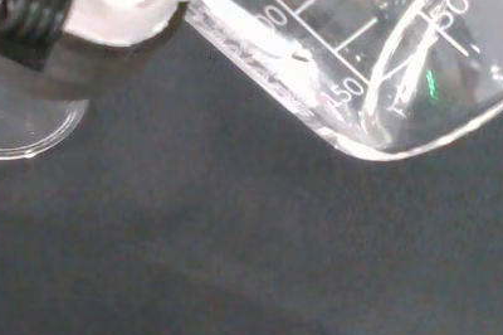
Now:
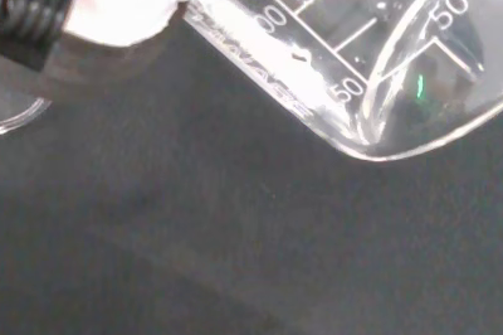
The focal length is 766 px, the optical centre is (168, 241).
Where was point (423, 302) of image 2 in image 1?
[488, 303]
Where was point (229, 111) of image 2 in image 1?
[261, 119]
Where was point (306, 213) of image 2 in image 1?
[351, 217]
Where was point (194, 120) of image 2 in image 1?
[225, 130]
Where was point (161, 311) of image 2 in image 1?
[203, 326]
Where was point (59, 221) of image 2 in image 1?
[92, 240]
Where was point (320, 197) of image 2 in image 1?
[364, 199]
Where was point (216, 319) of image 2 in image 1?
[262, 331]
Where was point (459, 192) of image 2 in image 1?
out of view
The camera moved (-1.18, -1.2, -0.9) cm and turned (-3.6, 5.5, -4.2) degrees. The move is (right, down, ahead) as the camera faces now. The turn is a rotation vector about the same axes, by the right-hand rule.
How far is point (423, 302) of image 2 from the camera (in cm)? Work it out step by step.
Match in image 1: (488, 303)
Lens distortion: small
Without the rotation = (488, 303) rotated by (3.6, -5.5, 4.2) degrees = (400, 273)
Parallax in y = 273 - 302 = -29 px
Pixels from centre = 273 - 241 = 32 px
Depth = (focal length * move down - pixels from centre * move ahead) / parallax = (766 * (-1.2) - 32 * (-0.9)) / (-29) = (-919.2 - (-28.8)) / (-29) = -890.4 / (-29) = 30.7 cm
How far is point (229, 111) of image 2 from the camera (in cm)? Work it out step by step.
Match in image 1: (261, 119)
Lens distortion: small
Without the rotation = (261, 119) rotated by (3.6, -5.5, 4.2) degrees = (198, 75)
Parallax in y = 75 - 111 = -36 px
Pixels from centre = 75 - 241 = -166 px
Depth = (focal length * move down - pixels from centre * move ahead) / parallax = (766 * (-1.2) - (-166) * (-0.9)) / (-36) = (-919.2 - 149.4) / (-36) = -1068.6 / (-36) = 29.7 cm
